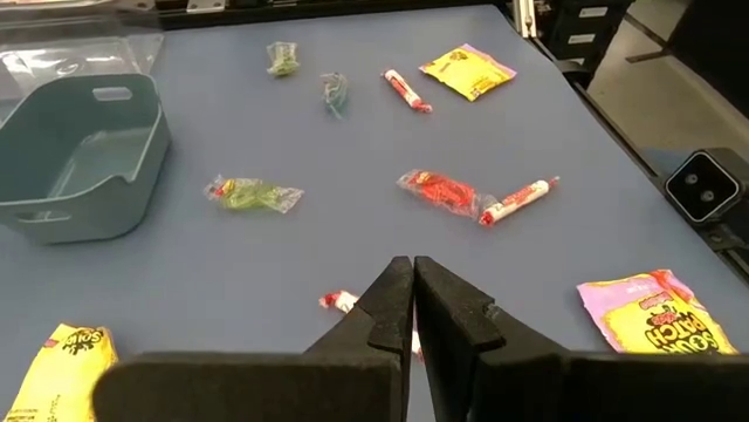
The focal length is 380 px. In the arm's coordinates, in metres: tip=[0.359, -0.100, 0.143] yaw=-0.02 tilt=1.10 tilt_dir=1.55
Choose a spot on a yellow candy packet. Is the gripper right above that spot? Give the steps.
Yellow candy packet: pixel (76, 355)
Going straight down, the gripper lands at: (392, 421)
Offset right in the image ≈ -0.180 m
Offset up in the image ≈ 0.025 m
Image right, in the arm's axes = (cos(yaw), sin(yaw)) = (cos(-0.02), sin(-0.02)) = (1.000, -0.020)
Image up, in the arm's axes = (-sin(yaw), cos(yaw)) = (0.020, 1.000)
Move = offset right × image right + offset up × image up = -0.180 × (1.000, -0.020) + 0.025 × (0.020, 1.000) = (-0.179, 0.029) m
Goal = tip + move = (0.359, -0.100) + (-0.179, 0.029) = (0.180, -0.071) m
Distance to move = √((-0.179)² + 0.029²) = 0.181 m
Lined up (within 0.02 m)? 0.181 ≥ 0.02, so no
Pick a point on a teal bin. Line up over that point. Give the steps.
Teal bin: pixel (84, 134)
Going straight down, the gripper lands at: (392, 421)
Offset right in the image ≈ -0.290 m
Offset up in the image ≈ 0.239 m
Image right, in the arm's axes = (cos(yaw), sin(yaw)) = (cos(-0.02), sin(-0.02)) = (1.000, -0.020)
Image up, in the arm's axes = (-sin(yaw), cos(yaw)) = (0.020, 1.000)
Move = offset right × image right + offset up × image up = -0.290 × (1.000, -0.020) + 0.239 × (0.020, 1.000) = (-0.285, 0.245) m
Goal = tip + move = (0.359, -0.100) + (-0.285, 0.245) = (0.074, 0.145) m
Distance to move = √((-0.285)² + 0.245²) = 0.376 m
Already lined up (within 0.02 m)? 0.376 ≥ 0.02, so no
